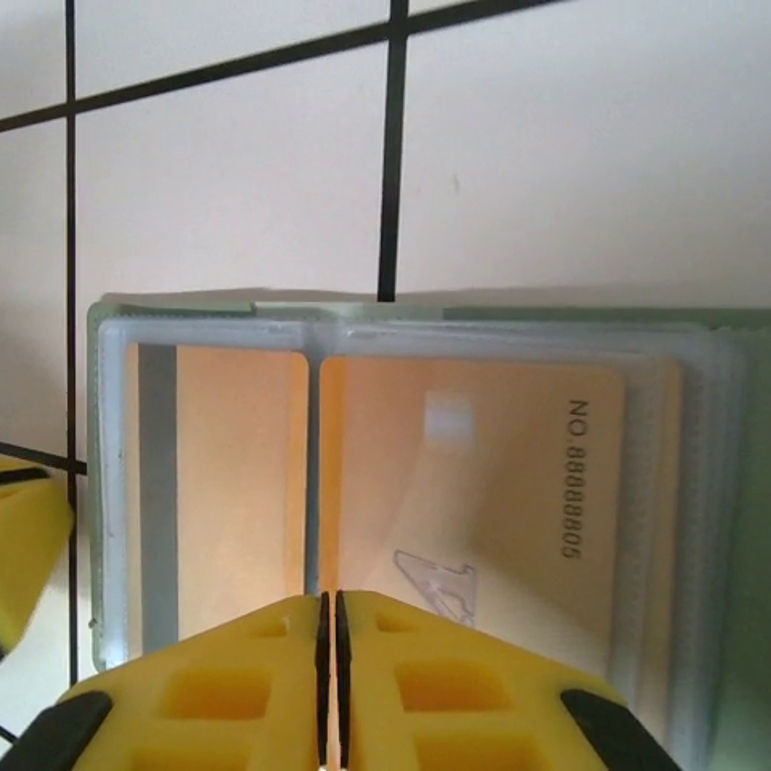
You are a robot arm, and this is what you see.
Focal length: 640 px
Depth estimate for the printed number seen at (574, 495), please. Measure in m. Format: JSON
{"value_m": 0.101}
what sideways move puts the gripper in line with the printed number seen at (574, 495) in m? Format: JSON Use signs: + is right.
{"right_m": 0.039}
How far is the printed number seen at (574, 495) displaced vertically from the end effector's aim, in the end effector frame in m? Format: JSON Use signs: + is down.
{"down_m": -0.012}
